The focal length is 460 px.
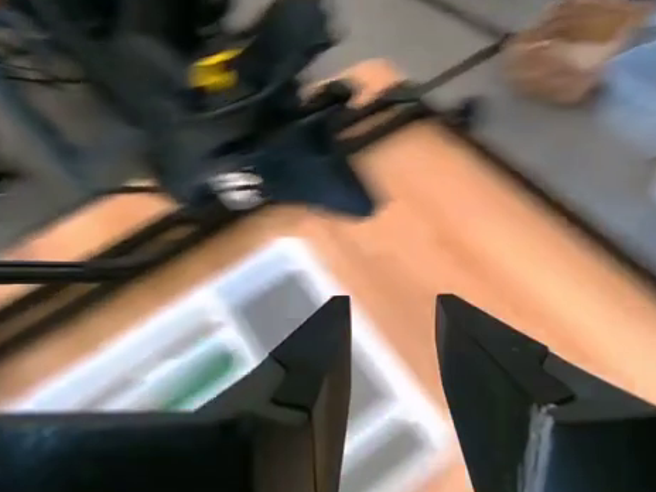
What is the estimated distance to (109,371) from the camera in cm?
52.3

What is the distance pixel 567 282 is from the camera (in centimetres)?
52.3

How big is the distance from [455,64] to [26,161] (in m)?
2.22

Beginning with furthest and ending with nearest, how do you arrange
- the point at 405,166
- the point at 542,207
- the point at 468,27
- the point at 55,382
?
the point at 468,27
the point at 405,166
the point at 542,207
the point at 55,382

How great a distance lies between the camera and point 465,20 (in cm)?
261.8

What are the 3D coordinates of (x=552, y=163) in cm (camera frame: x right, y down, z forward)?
(92.3, -34.0, 183.3)

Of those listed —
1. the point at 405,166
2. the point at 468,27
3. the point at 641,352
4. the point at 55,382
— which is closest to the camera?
the point at 641,352

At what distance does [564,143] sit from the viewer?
6.169ft

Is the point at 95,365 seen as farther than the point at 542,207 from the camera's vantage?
No

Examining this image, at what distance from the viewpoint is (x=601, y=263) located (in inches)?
20.80

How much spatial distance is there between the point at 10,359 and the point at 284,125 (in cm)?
55.1

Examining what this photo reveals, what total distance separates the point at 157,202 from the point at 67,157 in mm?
1618

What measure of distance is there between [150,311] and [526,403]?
2.013 feet

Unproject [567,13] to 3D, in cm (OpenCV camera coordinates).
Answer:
(103.4, -100.3, 191.0)

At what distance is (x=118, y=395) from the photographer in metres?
0.52

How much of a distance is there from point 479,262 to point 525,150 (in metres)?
1.55

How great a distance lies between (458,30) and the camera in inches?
100.75

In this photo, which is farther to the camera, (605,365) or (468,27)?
(468,27)

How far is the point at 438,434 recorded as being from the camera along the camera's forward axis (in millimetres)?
439

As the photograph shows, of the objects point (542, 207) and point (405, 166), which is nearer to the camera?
point (542, 207)

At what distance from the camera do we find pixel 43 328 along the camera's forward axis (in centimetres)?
62.7

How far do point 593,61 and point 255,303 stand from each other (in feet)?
6.07

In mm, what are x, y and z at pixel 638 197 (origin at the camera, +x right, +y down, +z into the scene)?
(1137, -179, 1610)
